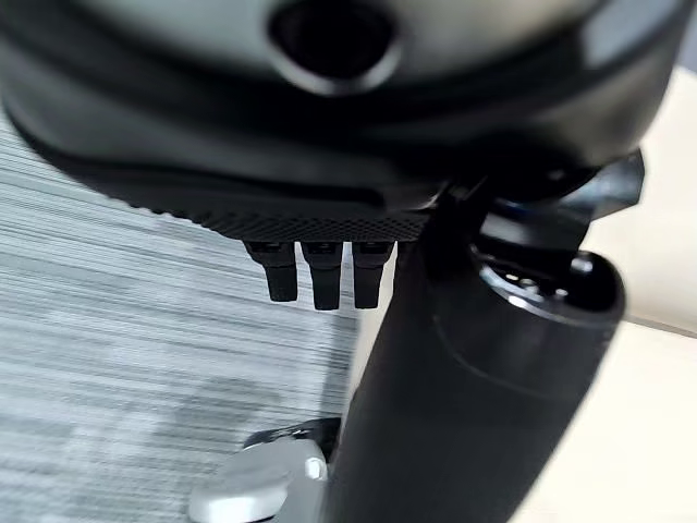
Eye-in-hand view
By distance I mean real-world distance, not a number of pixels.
The distance from pixel (270, 216) to pixel (119, 317) is 0.771 metres.
Of pixel (198, 339) and pixel (419, 341), the one with the larger depth is pixel (198, 339).
Depth-wise, pixel (119, 317) exceeds pixel (270, 216) by 0.598 metres.
Pixel (498, 333) and pixel (596, 447) differ in depth, and the closer of them is pixel (498, 333).
